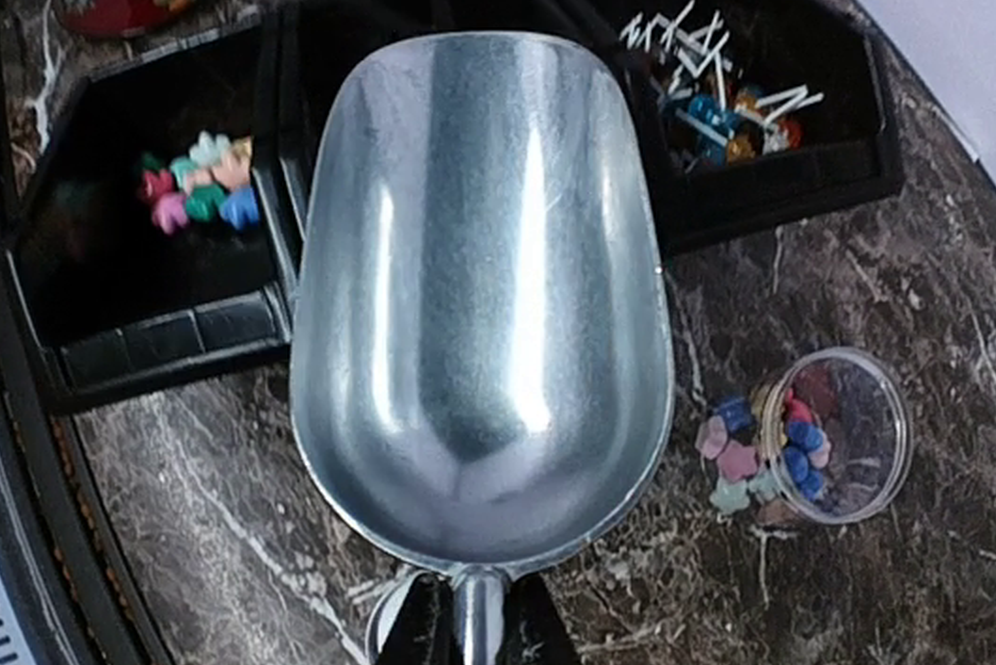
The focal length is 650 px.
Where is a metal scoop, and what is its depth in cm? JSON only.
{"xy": [481, 364], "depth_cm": 11.0}
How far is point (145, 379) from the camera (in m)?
0.211
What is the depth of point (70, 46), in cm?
41.7
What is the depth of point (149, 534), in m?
0.308
